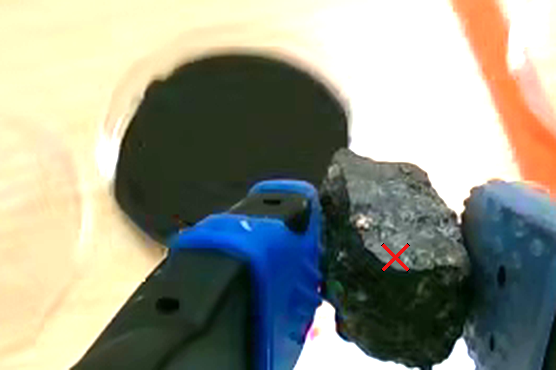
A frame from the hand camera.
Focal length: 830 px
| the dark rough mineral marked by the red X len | 4 cm |
